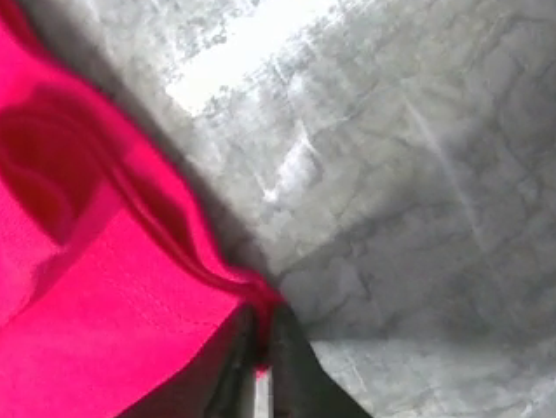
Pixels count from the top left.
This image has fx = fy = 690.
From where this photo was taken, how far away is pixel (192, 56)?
12.7 cm.

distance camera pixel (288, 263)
14.1 cm.

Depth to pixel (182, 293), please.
15.1 cm.

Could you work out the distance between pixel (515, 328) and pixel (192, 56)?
7.8 cm.

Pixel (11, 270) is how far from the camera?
16.0 cm.

